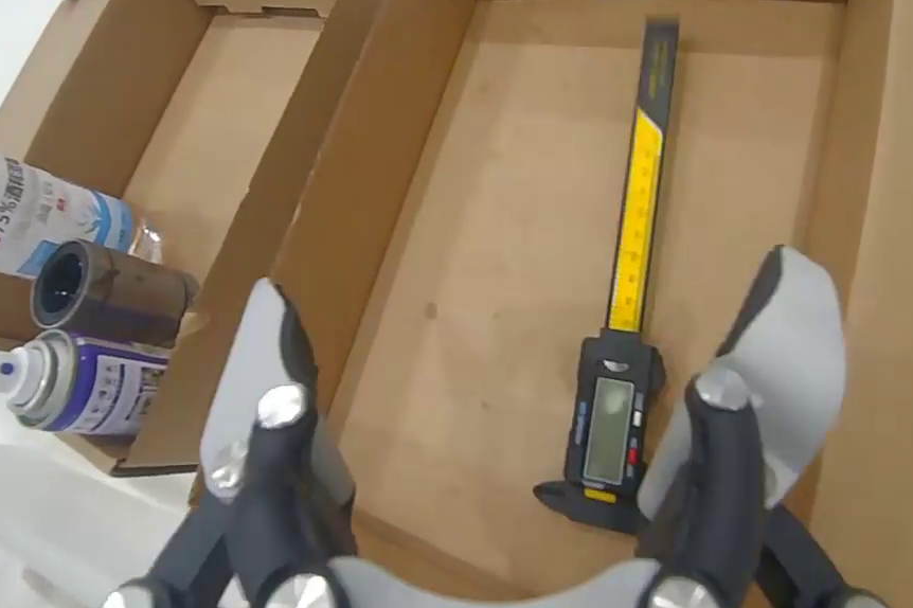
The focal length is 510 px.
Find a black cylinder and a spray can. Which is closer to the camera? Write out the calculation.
Black cylinder: pixel (92, 289), depth ≈ 25.6 cm
Spray can: pixel (59, 382), depth ≈ 20.2 cm
Depths: 20.2 < 25.6
Answer: spray can
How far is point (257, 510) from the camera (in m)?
0.07
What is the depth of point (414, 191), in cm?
28.8
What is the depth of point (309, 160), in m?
0.27
